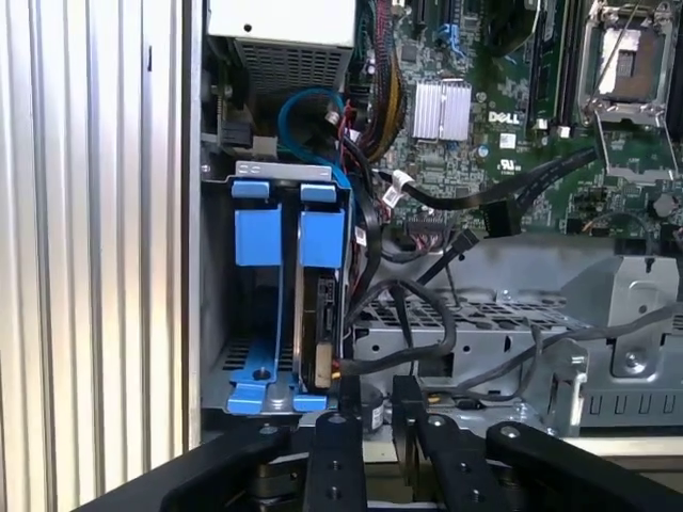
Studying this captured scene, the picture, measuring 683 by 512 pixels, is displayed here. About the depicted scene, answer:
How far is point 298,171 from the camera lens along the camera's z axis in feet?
0.641

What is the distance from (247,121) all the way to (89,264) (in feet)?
0.676

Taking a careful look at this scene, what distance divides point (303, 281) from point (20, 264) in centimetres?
26.9

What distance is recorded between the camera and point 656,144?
0.355m

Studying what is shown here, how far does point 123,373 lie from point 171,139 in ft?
0.657

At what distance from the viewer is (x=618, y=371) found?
289 mm

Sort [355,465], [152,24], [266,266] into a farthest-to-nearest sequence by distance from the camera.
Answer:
[152,24] → [266,266] → [355,465]

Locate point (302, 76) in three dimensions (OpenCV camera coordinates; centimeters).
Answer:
(-2.1, -9.7, 22.1)

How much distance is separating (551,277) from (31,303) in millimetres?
441

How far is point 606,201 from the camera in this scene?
0.356 m

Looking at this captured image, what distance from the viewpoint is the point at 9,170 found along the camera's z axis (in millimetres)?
324

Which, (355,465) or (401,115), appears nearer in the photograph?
(355,465)

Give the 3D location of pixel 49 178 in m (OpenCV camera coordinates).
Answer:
(-0.230, -0.064, 0.328)

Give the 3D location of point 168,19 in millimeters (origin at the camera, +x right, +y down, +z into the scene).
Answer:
(-136, -188, 326)

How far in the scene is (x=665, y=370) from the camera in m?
0.292

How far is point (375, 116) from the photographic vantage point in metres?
0.265

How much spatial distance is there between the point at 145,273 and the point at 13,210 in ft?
0.361

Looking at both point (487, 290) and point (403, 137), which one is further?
point (487, 290)

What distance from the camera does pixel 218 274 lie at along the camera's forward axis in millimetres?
249

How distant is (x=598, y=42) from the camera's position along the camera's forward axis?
33.7 centimetres

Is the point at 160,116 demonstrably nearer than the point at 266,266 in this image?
No

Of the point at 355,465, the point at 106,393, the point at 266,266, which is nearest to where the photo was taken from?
the point at 355,465

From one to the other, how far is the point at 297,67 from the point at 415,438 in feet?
0.581
